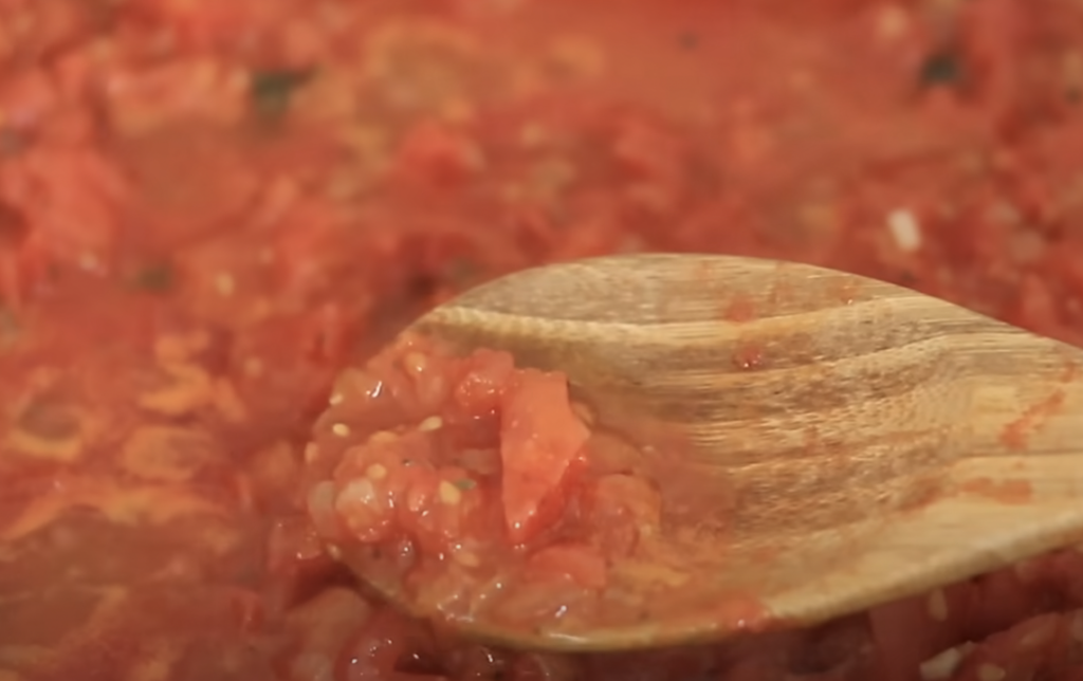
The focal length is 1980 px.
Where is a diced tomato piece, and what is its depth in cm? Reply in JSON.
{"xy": [537, 449], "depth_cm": 20.0}
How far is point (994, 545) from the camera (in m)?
0.187
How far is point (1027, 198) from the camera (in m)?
0.253
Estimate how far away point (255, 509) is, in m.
0.229
